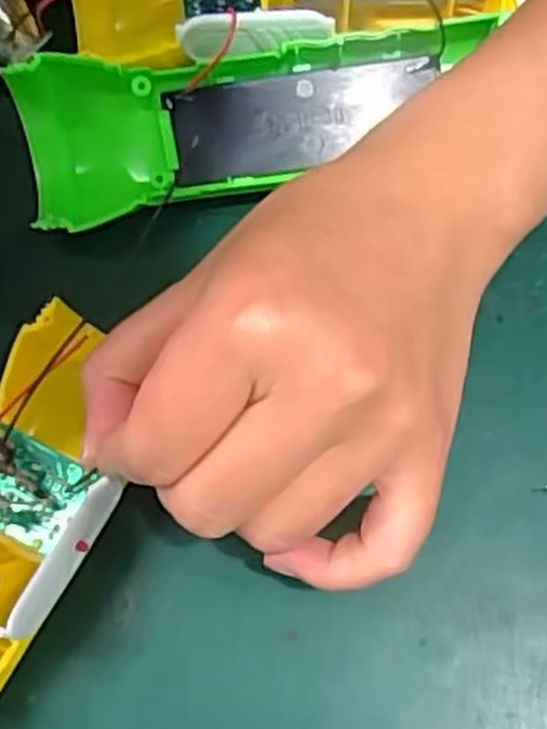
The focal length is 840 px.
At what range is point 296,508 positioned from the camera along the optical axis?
0.191 meters

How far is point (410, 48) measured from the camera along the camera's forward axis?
284mm

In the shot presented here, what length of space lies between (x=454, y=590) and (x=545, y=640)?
0.030 meters

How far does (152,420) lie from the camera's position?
183 millimetres

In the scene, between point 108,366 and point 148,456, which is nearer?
point 148,456

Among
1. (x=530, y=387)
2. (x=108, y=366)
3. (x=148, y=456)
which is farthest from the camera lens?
(x=530, y=387)

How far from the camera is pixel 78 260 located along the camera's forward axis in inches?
11.58

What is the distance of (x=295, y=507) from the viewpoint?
19.1 cm

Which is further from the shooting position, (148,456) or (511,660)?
(511,660)

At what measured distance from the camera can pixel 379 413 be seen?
183mm

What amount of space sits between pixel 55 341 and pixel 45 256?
5.3 cm

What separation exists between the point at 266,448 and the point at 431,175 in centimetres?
8.5

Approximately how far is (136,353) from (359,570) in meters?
0.079

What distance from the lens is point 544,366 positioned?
261 mm

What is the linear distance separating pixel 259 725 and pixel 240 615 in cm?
3.1

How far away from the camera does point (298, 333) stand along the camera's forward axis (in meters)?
0.173

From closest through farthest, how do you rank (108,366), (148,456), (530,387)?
1. (148,456)
2. (108,366)
3. (530,387)

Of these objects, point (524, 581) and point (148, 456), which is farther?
point (524, 581)

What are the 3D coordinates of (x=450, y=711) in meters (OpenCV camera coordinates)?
(0.050, 0.098, 0.225)

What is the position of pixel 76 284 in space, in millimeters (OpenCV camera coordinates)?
(-65, -26, 290)

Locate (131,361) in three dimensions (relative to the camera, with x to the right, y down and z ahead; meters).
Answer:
(-0.036, 0.000, 0.220)

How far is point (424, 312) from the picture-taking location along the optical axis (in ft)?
0.653

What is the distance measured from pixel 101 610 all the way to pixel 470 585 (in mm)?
109
